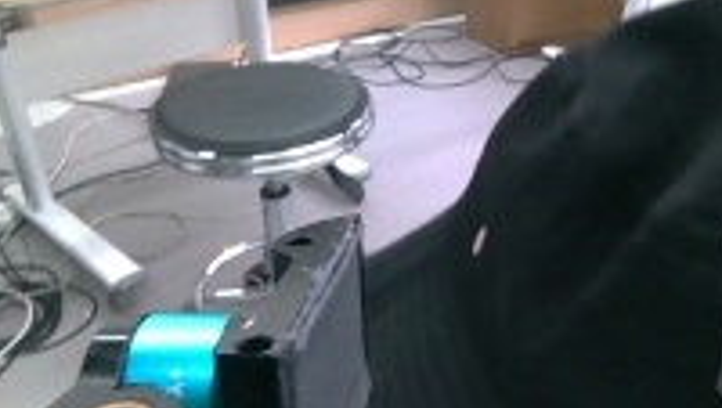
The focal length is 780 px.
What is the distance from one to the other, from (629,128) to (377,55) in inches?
97.05

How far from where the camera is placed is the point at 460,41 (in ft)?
9.00

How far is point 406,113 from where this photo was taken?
2.25 m

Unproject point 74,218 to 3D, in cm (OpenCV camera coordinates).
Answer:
(-57.9, 3.2, 169.4)

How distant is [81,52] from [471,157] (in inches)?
36.37

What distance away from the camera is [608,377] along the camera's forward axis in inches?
8.17

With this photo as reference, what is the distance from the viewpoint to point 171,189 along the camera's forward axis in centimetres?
193.7

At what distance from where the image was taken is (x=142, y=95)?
243.2 centimetres

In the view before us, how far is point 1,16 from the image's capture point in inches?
61.36

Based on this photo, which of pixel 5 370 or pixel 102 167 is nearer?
pixel 5 370

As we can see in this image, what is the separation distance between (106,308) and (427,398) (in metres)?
1.38

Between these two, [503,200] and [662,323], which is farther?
[503,200]

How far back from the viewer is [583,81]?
0.24 metres

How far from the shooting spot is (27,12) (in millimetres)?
1675

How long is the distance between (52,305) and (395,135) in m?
0.96

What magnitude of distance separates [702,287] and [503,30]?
99.45 inches

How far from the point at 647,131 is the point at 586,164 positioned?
20 millimetres

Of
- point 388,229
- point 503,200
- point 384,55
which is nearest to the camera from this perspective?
point 503,200

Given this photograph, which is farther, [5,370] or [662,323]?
[5,370]

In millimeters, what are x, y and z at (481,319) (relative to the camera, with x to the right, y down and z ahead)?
(41, 39, 258)

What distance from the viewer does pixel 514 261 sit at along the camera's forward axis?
238mm

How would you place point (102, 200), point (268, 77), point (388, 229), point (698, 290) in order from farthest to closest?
point (102, 200) → point (388, 229) → point (268, 77) → point (698, 290)

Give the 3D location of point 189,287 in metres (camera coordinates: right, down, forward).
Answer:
(-0.331, 0.166, 1.598)
